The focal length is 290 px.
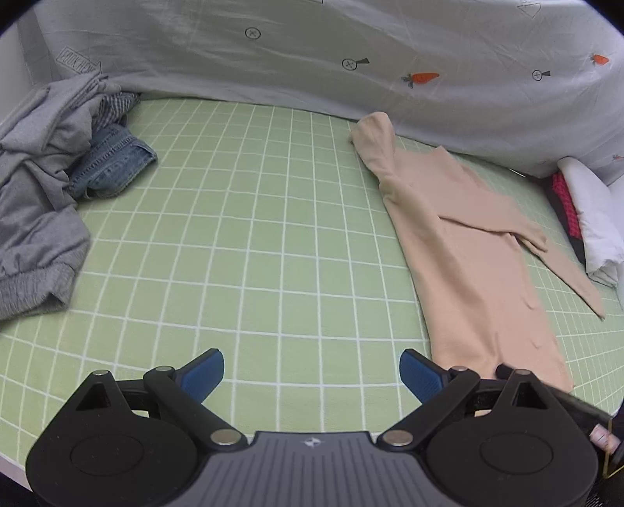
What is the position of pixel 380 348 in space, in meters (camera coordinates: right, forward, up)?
(0.069, 0.273, -0.068)

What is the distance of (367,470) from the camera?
48 mm

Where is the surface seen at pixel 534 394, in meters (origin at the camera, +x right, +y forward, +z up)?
(0.074, 0.068, -0.038)

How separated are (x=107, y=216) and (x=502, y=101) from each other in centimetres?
73.5

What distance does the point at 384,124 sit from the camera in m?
0.425

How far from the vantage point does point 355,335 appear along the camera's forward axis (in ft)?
0.906

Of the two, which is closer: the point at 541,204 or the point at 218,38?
the point at 218,38

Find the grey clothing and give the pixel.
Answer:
[35, 203]

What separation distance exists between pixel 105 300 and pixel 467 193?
58.9 centimetres

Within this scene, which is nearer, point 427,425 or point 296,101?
point 427,425

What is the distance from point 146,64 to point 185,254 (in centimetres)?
49.9

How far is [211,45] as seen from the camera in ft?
1.302

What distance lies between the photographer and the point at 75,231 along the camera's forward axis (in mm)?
251

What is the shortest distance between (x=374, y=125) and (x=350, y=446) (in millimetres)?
493

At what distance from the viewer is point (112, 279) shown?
253 mm

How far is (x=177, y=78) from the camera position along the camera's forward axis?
453 millimetres

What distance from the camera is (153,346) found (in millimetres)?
229

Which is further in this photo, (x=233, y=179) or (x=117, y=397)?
(x=233, y=179)
